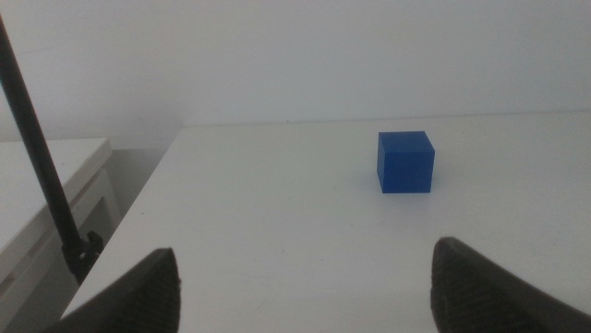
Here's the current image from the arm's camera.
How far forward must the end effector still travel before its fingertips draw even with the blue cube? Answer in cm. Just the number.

31.8

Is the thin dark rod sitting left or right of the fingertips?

left

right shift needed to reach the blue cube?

Yes

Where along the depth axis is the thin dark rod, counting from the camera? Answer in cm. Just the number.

38.8

